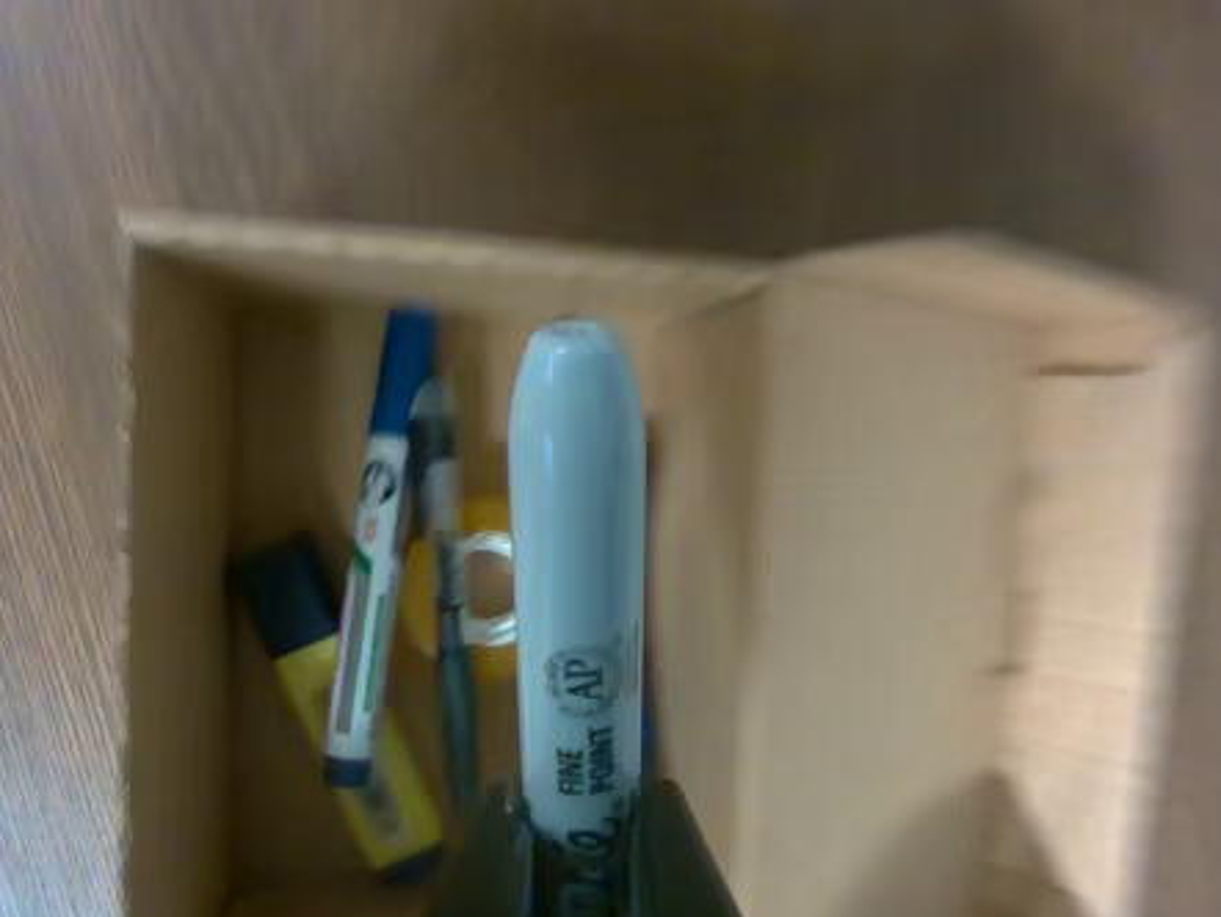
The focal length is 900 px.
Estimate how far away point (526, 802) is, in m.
0.08
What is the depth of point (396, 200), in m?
0.27
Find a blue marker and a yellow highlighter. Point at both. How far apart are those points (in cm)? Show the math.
Blue marker: at (410, 346), depth ≈ 26.9 cm
Yellow highlighter: at (390, 813), depth ≈ 27.5 cm
Offset across the image ≈ 14.3 cm
Depth offset = 27.5 - 26.9 = 0.6 cm
Total distance = √(offset across the image² + depth offset²) = √(14.3² + 0.6²) = 14.3 cm
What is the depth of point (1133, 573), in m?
0.27
